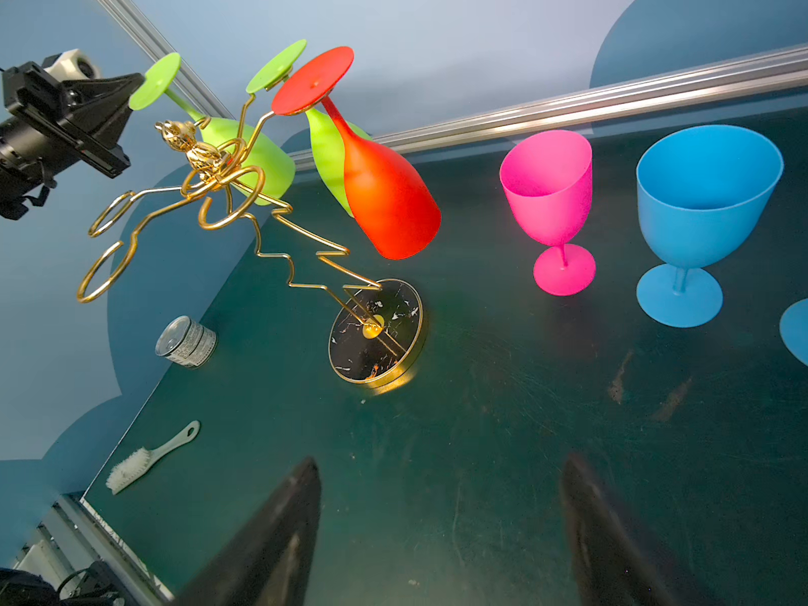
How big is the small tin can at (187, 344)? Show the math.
Physical size ≈ 9.3 cm
Edge pixels: (164, 331), (208, 356)
Size in the image = √((208 − 164)² + (356 − 331)²) = 51 px
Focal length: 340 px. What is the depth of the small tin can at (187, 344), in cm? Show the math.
Depth = focal length × physical size ÷ size in the image = 340 × 9.3 ÷ 51 = 62.0 cm
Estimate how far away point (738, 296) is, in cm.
34.0
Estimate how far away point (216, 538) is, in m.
0.44
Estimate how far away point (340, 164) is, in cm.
37.9
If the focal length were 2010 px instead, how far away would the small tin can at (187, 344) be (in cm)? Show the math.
Depth = focal length × physical size ÷ size in the image = 2010 × 9.3 ÷ 51 = 366.5 cm
